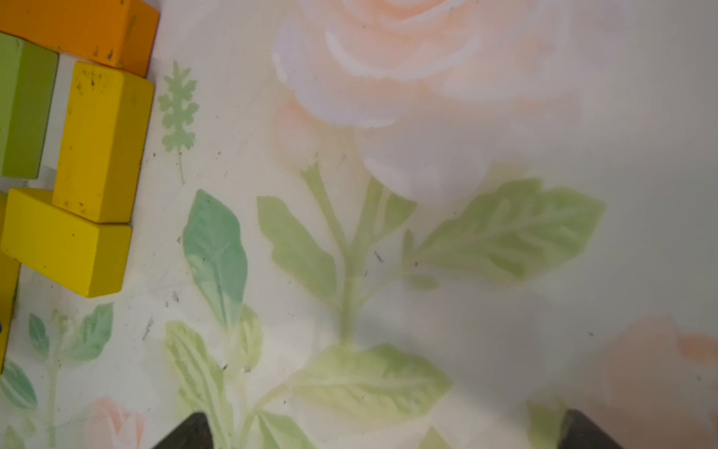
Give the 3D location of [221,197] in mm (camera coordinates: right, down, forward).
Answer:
(-57, -11, 152)

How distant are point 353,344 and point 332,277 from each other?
0.080 ft

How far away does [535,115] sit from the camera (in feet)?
0.350

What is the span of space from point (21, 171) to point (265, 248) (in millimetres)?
138

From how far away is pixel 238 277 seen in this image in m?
0.150

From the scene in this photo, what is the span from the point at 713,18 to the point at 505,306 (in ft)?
0.310

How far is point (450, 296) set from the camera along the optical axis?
118 mm

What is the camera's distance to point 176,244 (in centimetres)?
16.1

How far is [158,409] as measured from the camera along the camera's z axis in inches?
6.62

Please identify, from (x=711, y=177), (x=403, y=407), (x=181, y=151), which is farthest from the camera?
(x=181, y=151)

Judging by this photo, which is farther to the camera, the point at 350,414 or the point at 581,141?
the point at 350,414

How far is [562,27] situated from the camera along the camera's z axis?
0.103m

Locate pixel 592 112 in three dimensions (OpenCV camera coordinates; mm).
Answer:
(70, -31, 101)

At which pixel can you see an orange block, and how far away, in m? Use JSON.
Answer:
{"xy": [74, 18], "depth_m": 0.158}

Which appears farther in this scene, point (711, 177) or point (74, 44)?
point (74, 44)

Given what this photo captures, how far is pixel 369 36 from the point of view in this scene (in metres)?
0.126

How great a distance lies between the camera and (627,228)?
98mm

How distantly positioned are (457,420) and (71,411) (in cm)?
19.2
